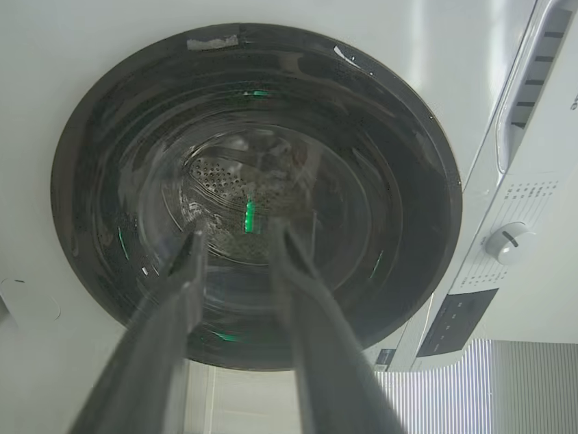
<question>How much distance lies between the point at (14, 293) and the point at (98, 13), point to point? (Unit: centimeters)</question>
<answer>Best guess: 48.8 centimeters.</answer>
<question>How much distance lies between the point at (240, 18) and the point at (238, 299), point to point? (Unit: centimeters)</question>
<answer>Best guess: 38.7 centimeters.</answer>
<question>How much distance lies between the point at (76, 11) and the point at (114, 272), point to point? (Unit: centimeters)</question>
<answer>Best guess: 31.4 centimeters.</answer>
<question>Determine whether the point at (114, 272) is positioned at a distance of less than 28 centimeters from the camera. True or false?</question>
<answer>false</answer>
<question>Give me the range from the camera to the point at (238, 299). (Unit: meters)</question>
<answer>I'd estimate 0.525 meters.</answer>
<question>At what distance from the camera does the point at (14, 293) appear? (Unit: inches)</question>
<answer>Its depth is about 20.5 inches.</answer>
